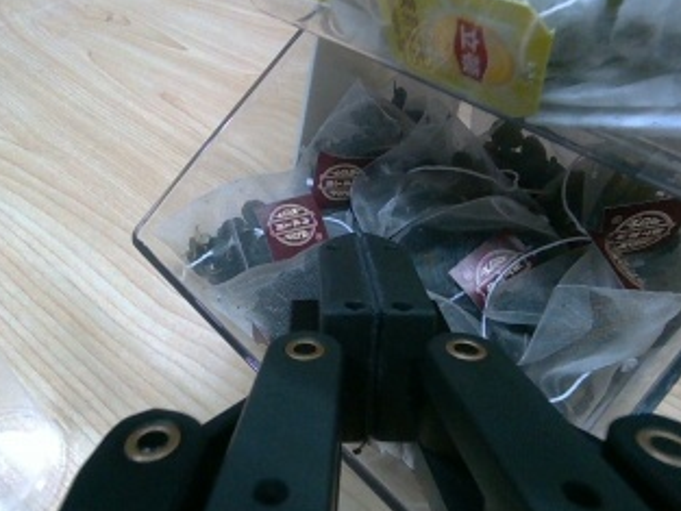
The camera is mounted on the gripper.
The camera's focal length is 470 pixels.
Query: From where this photo was taken, how far away is the spot at pixel (675, 55)? No need to be exact.
Result: 63 mm.
Query: Kindly provide the distance between the spot at pixel (595, 31) and the spot at pixel (675, 55). No need to be exact.
Result: 10 mm.
Query: Tell me the distance from the viewpoint to the spot at pixel (33, 42). No need to be exact.
Result: 358 mm.
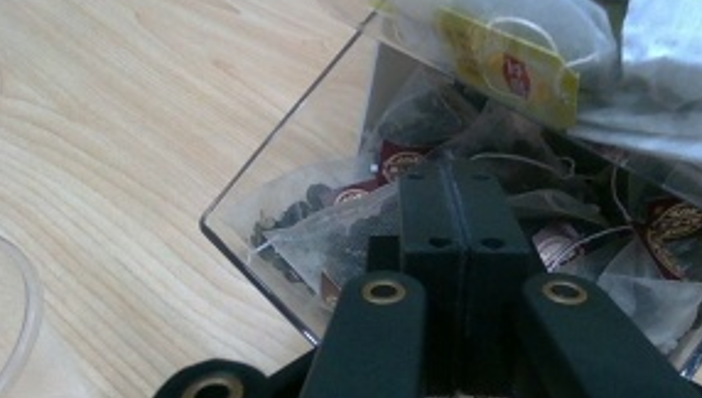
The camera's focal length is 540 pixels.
Query: From where this photo was taken, how far away is the spot at pixel (322, 163)? No need to be exact.
Result: 178 mm.
Query: Kindly provide the distance between the spot at pixel (251, 52) and the spot at pixel (578, 261). No need to be exact.
Result: 282 mm.
Query: Tell me the distance from the viewpoint to the spot at pixel (418, 266). No need to be exact.
Result: 81 mm.
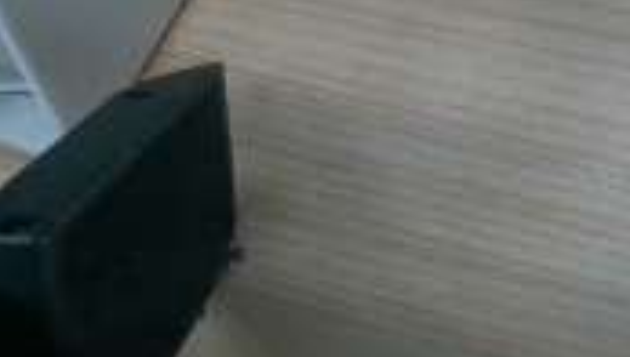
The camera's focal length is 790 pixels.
Query: From where this photo was taken, how far away is the spot at pixel (416, 216)? No need to be exact.
Result: 102 mm.
Query: Kindly provide the distance between the spot at pixel (227, 260) and the spot at pixel (416, 216). No need to be exact.
Result: 24 mm.
Query: Tell me the distance from the viewpoint to the spot at pixel (424, 234). No need to be exact.
Result: 101 mm.
